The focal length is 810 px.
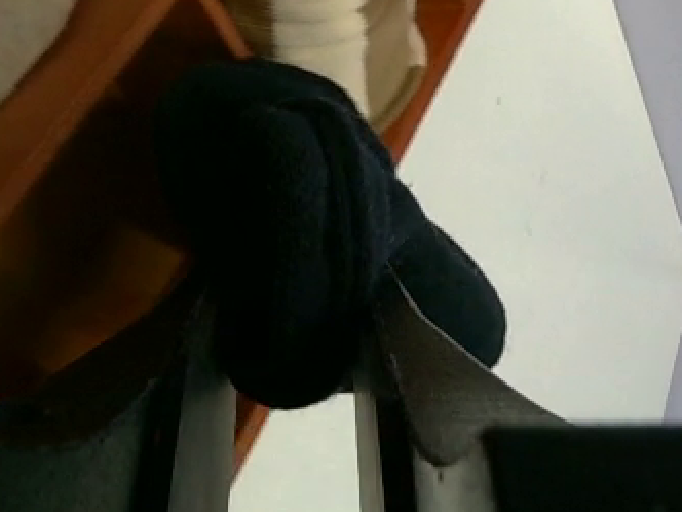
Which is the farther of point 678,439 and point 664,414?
point 664,414

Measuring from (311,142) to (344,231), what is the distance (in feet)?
0.05

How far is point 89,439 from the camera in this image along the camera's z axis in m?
0.06

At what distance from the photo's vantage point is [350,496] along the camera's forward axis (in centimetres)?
33.4

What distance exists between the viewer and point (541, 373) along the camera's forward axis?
51.1 centimetres

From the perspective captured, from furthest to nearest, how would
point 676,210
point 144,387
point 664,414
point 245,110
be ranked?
point 664,414
point 676,210
point 245,110
point 144,387

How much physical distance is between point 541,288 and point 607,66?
0.523 feet

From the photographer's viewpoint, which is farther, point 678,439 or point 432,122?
point 432,122

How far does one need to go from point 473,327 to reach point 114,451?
0.10 meters

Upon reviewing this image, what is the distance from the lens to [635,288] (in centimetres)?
68.0

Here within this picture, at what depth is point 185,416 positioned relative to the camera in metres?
0.09

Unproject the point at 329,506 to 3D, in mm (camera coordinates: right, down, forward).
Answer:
(-4, 96, 322)

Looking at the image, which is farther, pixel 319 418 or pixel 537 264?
pixel 537 264

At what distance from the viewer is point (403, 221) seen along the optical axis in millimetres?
136

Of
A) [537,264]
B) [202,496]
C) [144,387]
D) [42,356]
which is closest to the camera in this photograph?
[144,387]

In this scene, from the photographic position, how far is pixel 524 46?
40.5 cm

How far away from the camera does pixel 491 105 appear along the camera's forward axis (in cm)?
38.4

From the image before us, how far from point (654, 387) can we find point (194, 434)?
0.80 m

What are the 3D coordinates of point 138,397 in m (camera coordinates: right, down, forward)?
(-0.020, 0.014, 0.080)

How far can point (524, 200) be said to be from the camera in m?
0.44

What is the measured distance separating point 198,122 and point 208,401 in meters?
0.05

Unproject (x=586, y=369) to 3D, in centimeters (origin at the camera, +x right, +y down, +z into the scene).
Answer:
(17.8, 8.1, 59.6)

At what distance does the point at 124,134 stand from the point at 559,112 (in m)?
0.33
